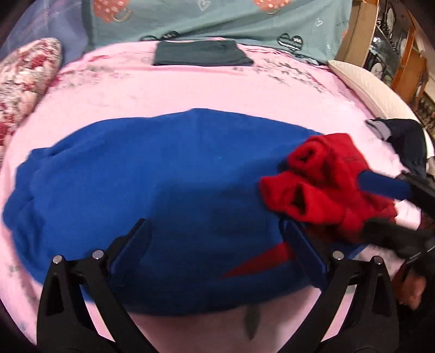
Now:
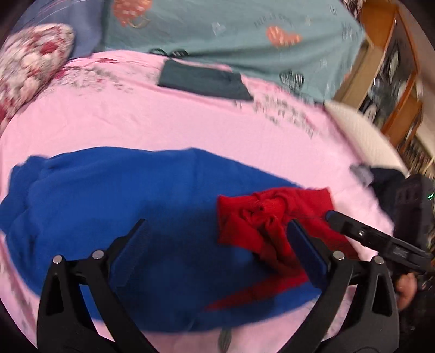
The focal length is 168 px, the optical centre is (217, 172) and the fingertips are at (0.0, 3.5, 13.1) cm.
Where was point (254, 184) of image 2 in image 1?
[266, 134]
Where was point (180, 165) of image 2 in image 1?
[183, 126]
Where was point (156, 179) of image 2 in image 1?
[157, 142]
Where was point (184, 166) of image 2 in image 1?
[187, 127]
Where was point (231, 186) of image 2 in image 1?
[242, 139]
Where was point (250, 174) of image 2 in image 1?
[260, 124]
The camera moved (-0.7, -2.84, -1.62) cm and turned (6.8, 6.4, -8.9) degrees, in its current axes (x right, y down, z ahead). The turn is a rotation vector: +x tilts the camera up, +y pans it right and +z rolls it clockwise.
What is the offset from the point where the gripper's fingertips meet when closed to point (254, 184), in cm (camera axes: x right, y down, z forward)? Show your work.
Same point in image 1: (266, 134)
Lens distortion: small
With the camera's turn undone = (266, 134) rotated by (-6.8, -6.4, 8.9) degrees = (249, 161)
Shift in y = 161 - 184 = -23 px
Pixels from centre = 161 - 172 = -11 px
Depth = (focal length · move down - pixels from centre · move ahead) / shift = (168 · (-2.84) - (-11) · (-1.62)) / (-23) = (-477.12 - 17.82) / (-23) = -494.94 / (-23) = 21.5 cm
Right of the camera = (x - centre x) · depth / focal length = (254 - 217) · 21.5 / 168 = 4.7 cm
Down from the camera = (y - centre y) · depth / focal length = (184 - 172) · 21.5 / 168 = 1.5 cm
From the fingertips = (right, down, depth) - fingertips = (4.7, 1.5, 21.5) - (0.0, 3.5, 13.1) = (4.7, -2.0, 8.4) cm
Would closing now pinch that exact spot? no
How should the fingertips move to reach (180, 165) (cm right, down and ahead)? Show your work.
Same point in image 1: (183, 126)
Lens distortion: too large to triangulate
Depth by eye ≈ 19.3 cm
Right of the camera = (x - centre x) · depth / focal length = (180 - 217) · 19.3 / 168 = -4.3 cm
Down from the camera = (y - centre y) · depth / focal length = (165 - 172) · 19.3 / 168 = -0.8 cm
From the fingertips = (right, down, depth) - fingertips = (-4.3, -0.8, 19.3) - (0.0, 3.5, 13.1) = (-4.3, -4.3, 6.2) cm
Would closing now pinch that exact spot? no
